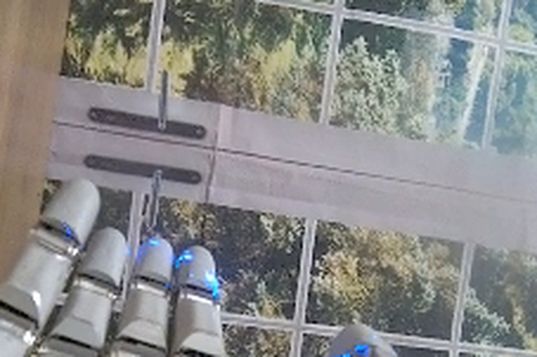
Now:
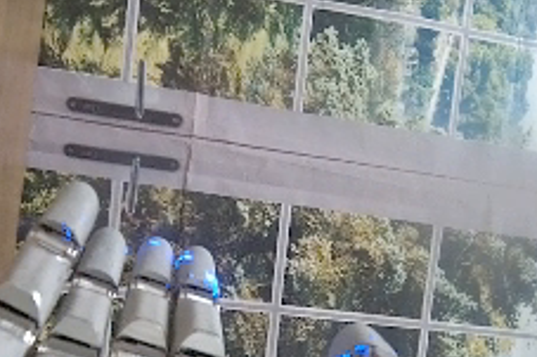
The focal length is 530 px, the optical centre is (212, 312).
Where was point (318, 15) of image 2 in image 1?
[347, 25]
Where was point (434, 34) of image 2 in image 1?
[468, 45]
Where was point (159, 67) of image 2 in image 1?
[183, 78]
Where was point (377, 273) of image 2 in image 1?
[404, 292]
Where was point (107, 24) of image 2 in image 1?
[131, 34]
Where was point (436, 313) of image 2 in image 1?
[466, 334]
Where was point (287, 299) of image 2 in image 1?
[310, 317]
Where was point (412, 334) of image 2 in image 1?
[441, 356]
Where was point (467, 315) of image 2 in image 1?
[499, 337]
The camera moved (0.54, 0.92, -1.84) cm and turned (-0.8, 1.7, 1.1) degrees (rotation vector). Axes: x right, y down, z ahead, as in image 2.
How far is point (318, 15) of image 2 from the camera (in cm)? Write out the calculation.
Match in image 1: (347, 25)
Lens distortion: small, but non-square pixels can throw off triangulation
Depth ≈ 60.7 cm
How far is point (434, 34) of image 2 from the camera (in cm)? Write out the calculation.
Match in image 1: (468, 45)
Lens distortion: small, but non-square pixels can throw off triangulation
Depth ≈ 62.9 cm
